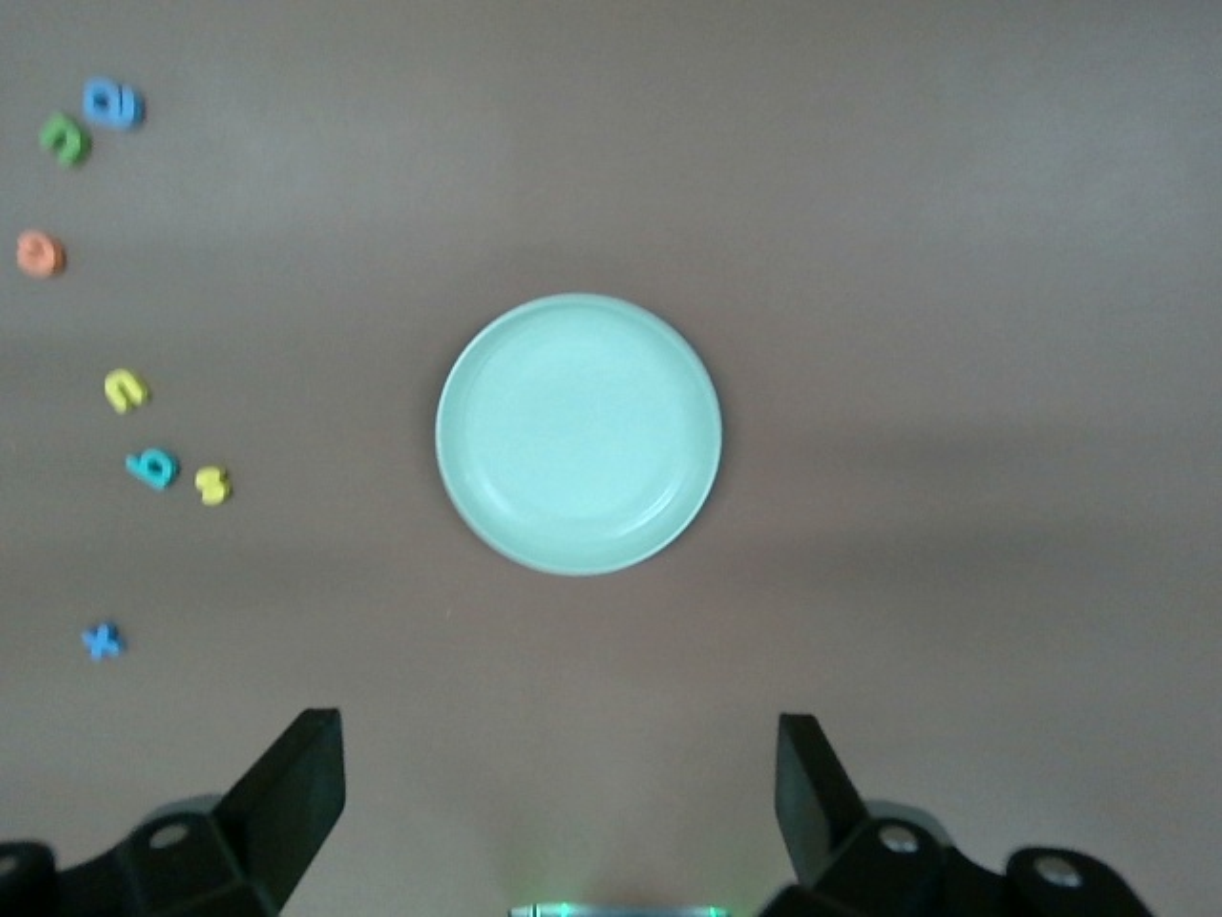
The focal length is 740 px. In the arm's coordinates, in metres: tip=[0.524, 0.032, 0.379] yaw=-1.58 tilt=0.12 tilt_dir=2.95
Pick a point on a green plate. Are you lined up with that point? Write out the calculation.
Green plate: pixel (577, 436)
Spot straight below the gripper: (606, 421)
Gap right in the image ≈ -0.021 m
Gap up in the image ≈ -0.011 m
Image right, in the arm's axes = (cos(yaw), sin(yaw)) = (cos(-1.58), sin(-1.58)) = (-0.009, -1.000)
Image up, in the arm's axes = (-sin(yaw), cos(yaw)) = (1.000, -0.009)
Move = gap right × image right + gap up × image up = -0.021 × (-0.009, -1.000) + (-0.011) × (1.000, -0.009) = (-0.011, 0.021) m
Target = tip + move = (0.524, 0.032) + (-0.011, 0.021) = (0.513, 0.053) m
Length of the move = √((-0.011)² + 0.021²) = 0.024 m
Lined up (within 0.02 m)? 0.024 ≥ 0.02, so no
